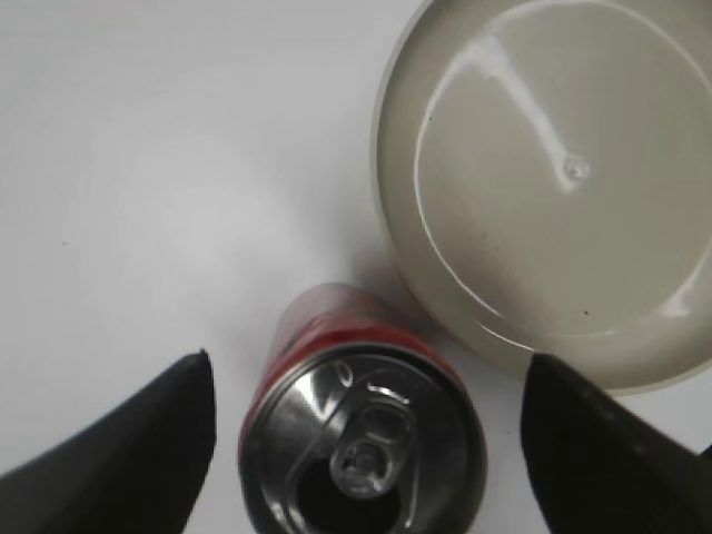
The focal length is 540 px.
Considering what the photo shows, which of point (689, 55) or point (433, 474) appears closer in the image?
point (433, 474)

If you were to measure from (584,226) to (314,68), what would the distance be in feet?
0.465

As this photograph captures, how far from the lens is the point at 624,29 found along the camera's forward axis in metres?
0.243

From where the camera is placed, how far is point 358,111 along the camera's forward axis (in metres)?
0.252

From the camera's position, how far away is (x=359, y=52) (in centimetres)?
25.1

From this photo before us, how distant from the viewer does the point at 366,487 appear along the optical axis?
4.56 inches

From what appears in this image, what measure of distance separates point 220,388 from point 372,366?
15.7 centimetres

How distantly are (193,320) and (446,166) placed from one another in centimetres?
13.6

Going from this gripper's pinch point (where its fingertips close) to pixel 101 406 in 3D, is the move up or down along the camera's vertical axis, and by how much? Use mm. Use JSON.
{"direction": "down", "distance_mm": 38}

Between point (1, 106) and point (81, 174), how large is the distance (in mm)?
45

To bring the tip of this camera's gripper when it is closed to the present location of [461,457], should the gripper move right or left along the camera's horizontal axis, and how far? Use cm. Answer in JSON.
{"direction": "right", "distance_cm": 2.0}

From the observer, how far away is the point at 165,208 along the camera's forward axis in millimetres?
250

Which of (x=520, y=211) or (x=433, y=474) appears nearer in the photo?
(x=433, y=474)

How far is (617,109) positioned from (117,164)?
225 millimetres

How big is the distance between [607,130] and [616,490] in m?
0.199

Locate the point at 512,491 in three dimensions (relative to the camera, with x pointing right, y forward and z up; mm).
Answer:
(73, 262, -114)

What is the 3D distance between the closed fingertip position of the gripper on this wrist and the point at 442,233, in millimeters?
135

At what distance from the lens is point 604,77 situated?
0.244 metres

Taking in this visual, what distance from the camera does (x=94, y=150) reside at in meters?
0.248

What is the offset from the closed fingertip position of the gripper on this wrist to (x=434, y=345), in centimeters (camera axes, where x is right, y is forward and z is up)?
(3.3, 13.7, -1.2)

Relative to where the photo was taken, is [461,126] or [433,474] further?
[461,126]

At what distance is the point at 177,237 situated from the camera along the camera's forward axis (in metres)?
0.251

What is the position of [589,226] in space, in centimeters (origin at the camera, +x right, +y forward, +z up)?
(10.3, 24.6, 1.1)

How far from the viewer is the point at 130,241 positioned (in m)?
0.250

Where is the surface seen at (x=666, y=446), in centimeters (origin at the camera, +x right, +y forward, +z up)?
(4.6, 8.3, -2.9)
